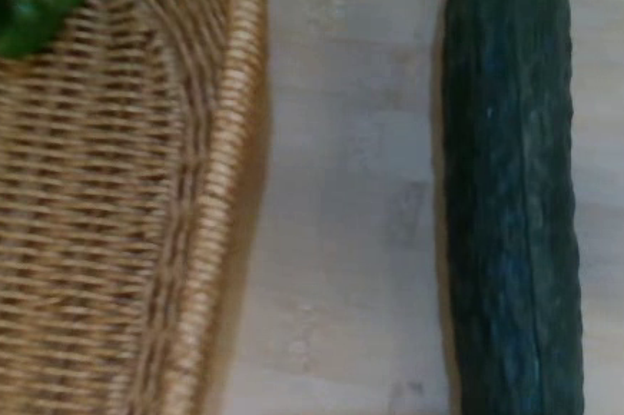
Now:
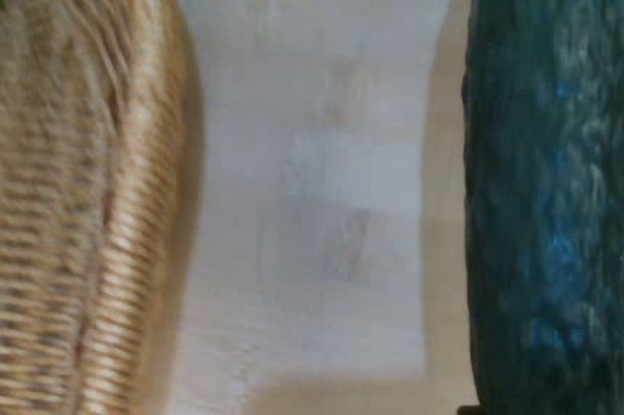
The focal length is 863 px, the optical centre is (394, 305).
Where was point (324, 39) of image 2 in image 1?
[382, 29]
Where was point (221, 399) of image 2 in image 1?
[284, 358]
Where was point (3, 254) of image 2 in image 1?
[83, 221]
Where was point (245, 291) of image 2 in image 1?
[307, 257]
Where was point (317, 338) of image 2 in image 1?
[375, 300]
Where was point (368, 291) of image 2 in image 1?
[424, 256]
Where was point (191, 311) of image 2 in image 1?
[256, 276]
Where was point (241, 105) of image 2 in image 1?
[305, 88]
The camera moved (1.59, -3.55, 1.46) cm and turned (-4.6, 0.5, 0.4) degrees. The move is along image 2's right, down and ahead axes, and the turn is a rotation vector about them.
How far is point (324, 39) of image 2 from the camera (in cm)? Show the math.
In image 1: (382, 29)
Lens distortion: small
Without the rotation = (382, 29) rotated by (4.6, -0.5, -0.4) degrees = (372, -49)
Parallax in y = -49 − 39 = -88 px
Pixels from centre = -49 − 305 = -354 px
Depth = (focal length × move down − pixels from centre × move ahead) / parallax = (863 × (-3.55) − (-354) × 1.46) / (-88) = (-3063.65 − (-516.84)) / (-88) = -2546.81 / (-88) = 28.9 cm
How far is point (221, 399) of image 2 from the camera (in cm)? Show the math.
In image 1: (284, 358)
Lens distortion: small
Without the rotation = (284, 358) rotated by (4.6, -0.5, -0.4) degrees = (277, 289)
Parallax in y = 289 − 399 = -110 px
Pixels from centre = 289 − 305 = -16 px
Depth = (focal length × move down − pixels from centre × move ahead) / parallax = (863 × (-3.55) − (-16) × 1.46) / (-110) = (-3063.65 − (-23.36)) / (-110) = -3040.29 / (-110) = 27.6 cm
